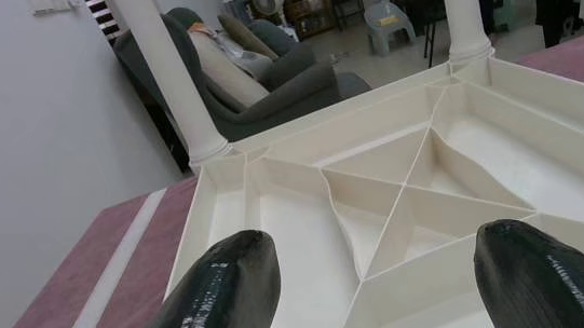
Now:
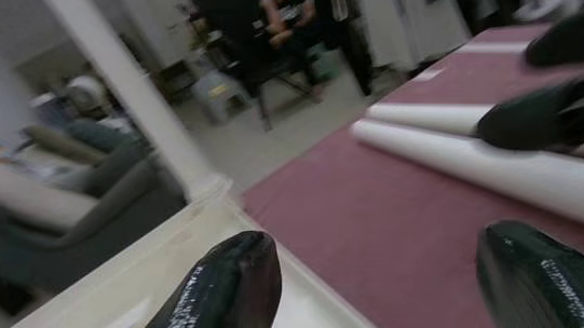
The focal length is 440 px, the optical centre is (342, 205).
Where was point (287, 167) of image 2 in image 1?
[538, 56]
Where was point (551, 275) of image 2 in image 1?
on the gripper
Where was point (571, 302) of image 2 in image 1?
on the gripper
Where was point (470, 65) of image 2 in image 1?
out of view
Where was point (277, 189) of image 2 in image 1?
hidden
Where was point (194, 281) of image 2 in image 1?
on the gripper
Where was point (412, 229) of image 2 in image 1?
out of view
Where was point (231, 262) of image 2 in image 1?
on the gripper
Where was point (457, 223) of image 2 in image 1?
out of view
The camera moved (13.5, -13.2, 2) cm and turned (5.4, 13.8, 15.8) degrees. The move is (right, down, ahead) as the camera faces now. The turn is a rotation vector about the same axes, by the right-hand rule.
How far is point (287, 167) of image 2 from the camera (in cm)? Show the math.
Same point in image 1: (538, 56)
Lens distortion: small
Corrected for the turn = (538, 56) rotated by (-5.4, -13.8, -15.8) degrees = (382, 79)
Disparity in x = 382 − 287 = 95 px
Pixels from centre = 382 − 342 = 40 px
Depth = (focal length × move right − pixels from centre × move ahead) / disparity = (440 × 13.5 − 40 × 2) / 95 = (5940 − 80) / 95 = 5860 / 95 = 61.7 cm
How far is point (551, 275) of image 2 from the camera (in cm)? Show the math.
Same point in image 1: it moves with the camera, so can't triangulate
Depth ≈ 7.0 cm
